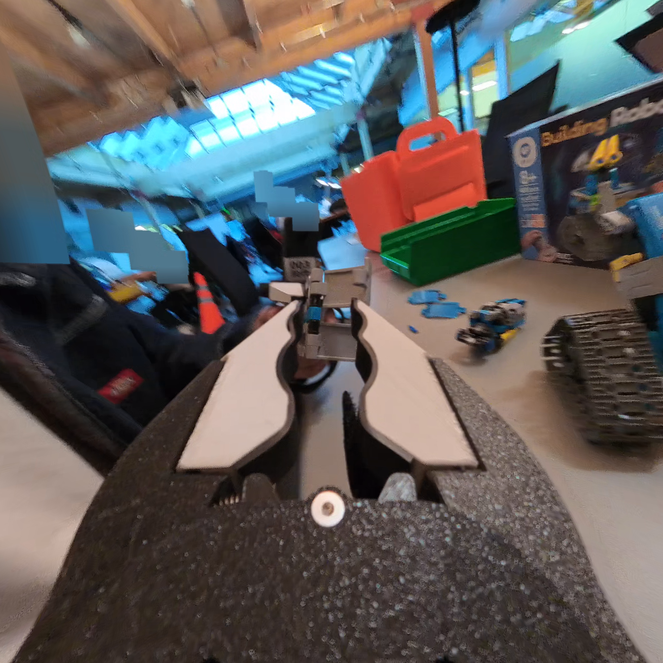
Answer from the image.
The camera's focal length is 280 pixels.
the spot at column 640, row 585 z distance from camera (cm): 13.9
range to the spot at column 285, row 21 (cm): 393.5
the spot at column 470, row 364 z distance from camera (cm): 32.9
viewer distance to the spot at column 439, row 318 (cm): 45.4
